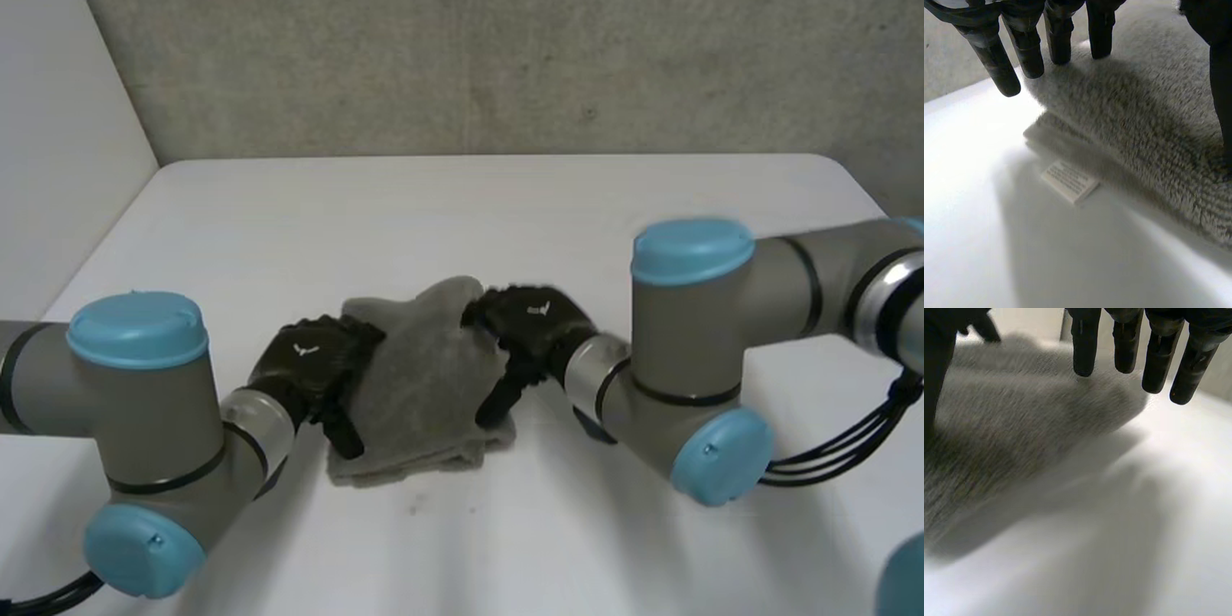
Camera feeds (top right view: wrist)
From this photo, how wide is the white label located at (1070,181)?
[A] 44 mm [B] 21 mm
[A] 44 mm
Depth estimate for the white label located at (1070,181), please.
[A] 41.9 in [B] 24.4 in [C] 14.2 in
[C] 14.2 in
